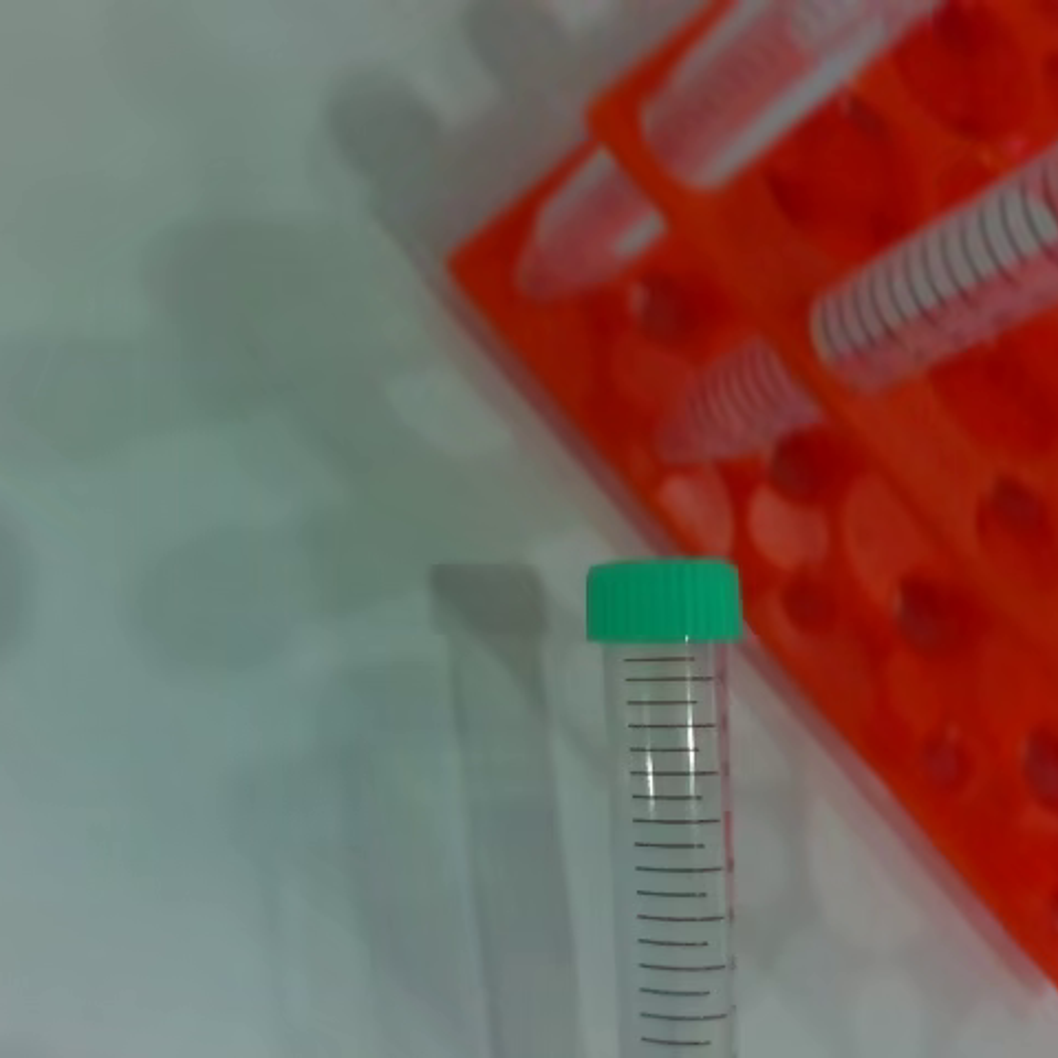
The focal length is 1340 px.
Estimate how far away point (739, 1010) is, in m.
0.224
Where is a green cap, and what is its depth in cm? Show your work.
Pixel: (664, 600)
Opposite edges: (587, 601), (739, 601)
Span in pixels = 739 - 587 = 152 px
Physical span ≈ 2.0 cm
Distance from the camera = focal length × physical span / span in pixels = 1340 × 2.0 / 152 = 17.6 cm
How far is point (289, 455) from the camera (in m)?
0.218
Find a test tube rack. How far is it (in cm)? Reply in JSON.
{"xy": [900, 538], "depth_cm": 24.6}
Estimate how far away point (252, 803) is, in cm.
20.3
